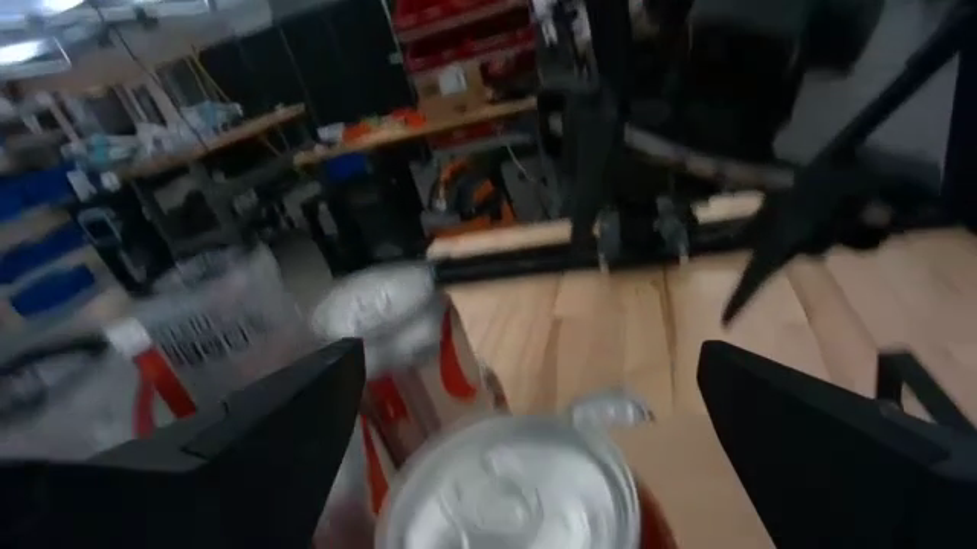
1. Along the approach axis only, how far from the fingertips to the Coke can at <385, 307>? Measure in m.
0.092
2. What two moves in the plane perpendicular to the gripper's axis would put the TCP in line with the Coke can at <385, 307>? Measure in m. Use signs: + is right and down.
-0.055, 0.026
